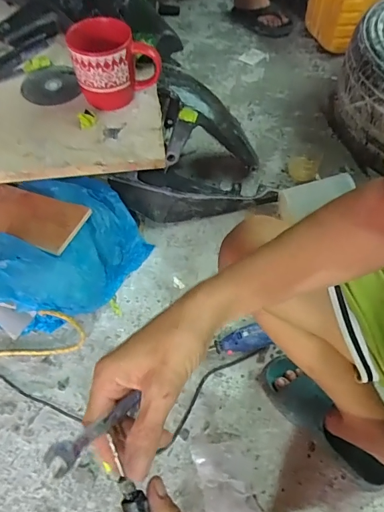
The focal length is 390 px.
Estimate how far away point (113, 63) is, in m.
0.561
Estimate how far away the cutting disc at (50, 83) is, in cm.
65.5
